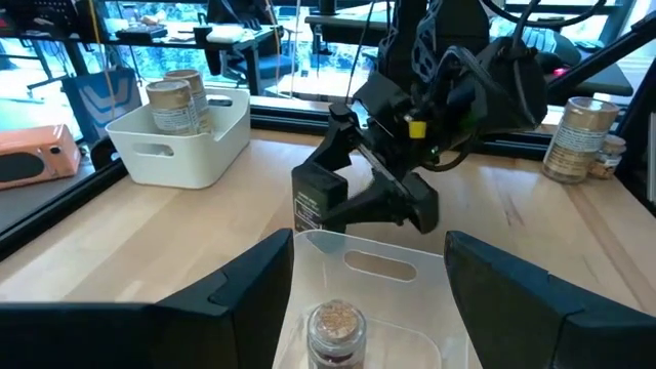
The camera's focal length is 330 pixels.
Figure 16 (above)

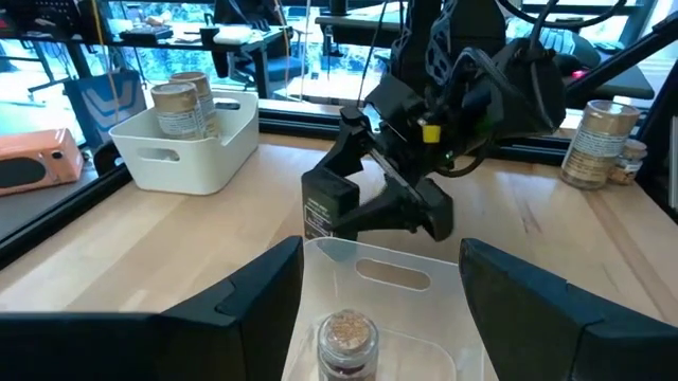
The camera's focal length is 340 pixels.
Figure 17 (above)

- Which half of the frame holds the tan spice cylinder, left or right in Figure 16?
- right
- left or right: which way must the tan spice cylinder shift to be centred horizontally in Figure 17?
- left
